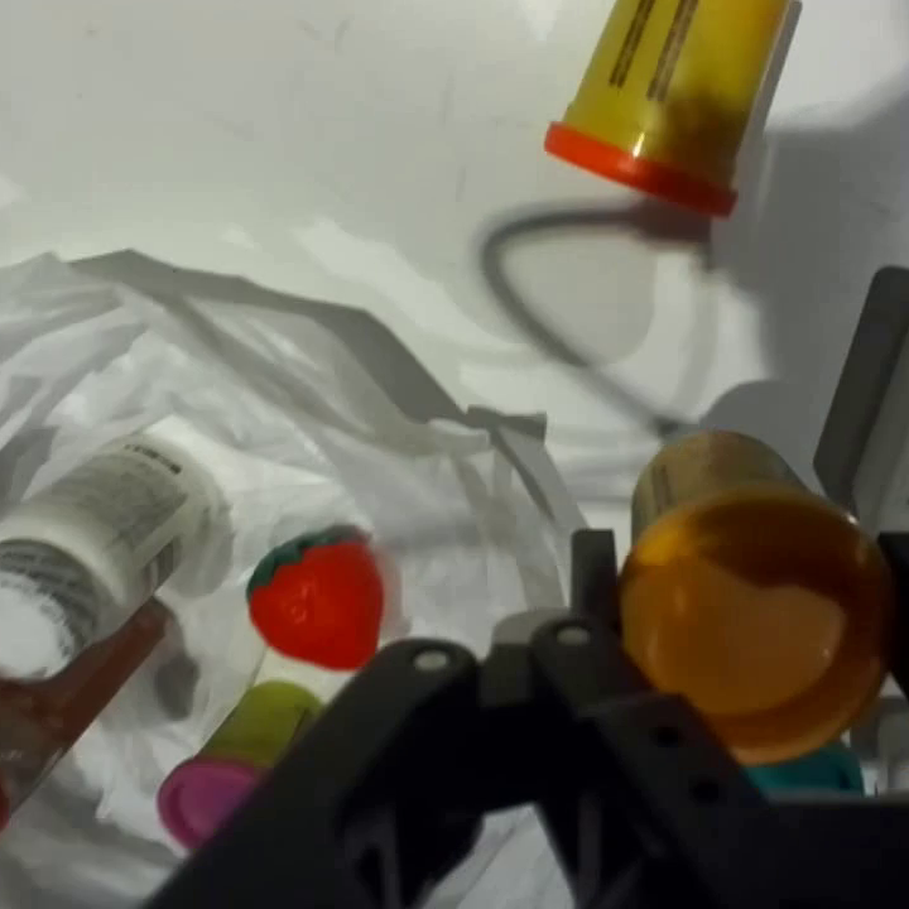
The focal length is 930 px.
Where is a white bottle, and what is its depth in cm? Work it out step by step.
Location: (80, 553)
Opposite edges: (30, 497), (125, 616)
Apparent size = sqrt((125 - 30)^2 + (616 - 497)^2) = 152 px
Physical size: about 4.5 cm
Depth = focal length * physical size / apparent size = 930 * 4.5 / 152 = 27.5 cm
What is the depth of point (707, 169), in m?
0.221
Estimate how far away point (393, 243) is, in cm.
27.9
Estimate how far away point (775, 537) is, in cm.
16.0
